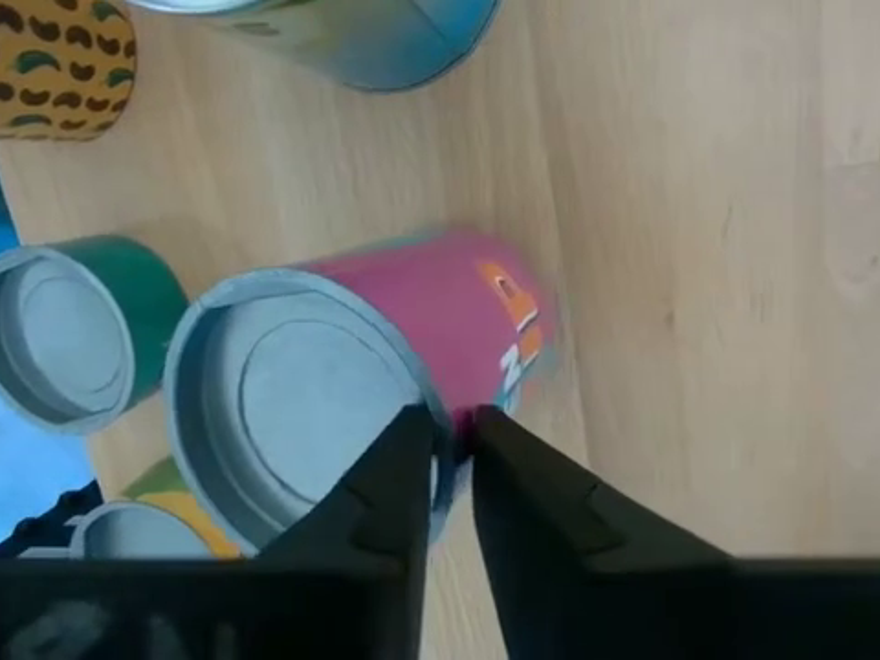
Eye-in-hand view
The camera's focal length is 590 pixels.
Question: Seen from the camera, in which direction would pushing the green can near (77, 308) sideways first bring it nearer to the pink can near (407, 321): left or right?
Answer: Right

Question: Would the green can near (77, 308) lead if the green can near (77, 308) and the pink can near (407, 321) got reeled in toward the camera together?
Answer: No

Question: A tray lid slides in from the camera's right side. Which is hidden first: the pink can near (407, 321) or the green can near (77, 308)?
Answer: The pink can

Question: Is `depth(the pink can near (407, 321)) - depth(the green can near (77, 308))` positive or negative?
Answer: Negative

